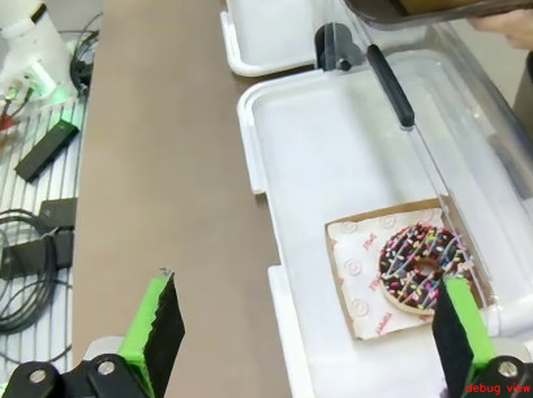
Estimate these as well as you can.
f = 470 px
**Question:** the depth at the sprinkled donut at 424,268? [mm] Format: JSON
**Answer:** {"estimate_mm": 436}

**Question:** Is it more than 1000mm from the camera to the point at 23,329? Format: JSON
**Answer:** {"estimate": false}

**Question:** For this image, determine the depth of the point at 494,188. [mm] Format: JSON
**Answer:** {"estimate_mm": 503}

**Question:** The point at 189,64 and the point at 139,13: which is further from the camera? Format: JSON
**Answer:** {"estimate": "point at 139,13"}

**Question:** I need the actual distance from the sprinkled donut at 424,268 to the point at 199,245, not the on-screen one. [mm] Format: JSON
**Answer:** {"estimate_mm": 253}

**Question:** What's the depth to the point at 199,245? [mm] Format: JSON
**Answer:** {"estimate_mm": 544}

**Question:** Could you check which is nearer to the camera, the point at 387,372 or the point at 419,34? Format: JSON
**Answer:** {"estimate": "point at 387,372"}

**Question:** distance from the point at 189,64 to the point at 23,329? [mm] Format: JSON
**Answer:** {"estimate_mm": 507}

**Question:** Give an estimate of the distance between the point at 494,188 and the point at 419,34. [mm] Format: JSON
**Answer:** {"estimate_mm": 286}

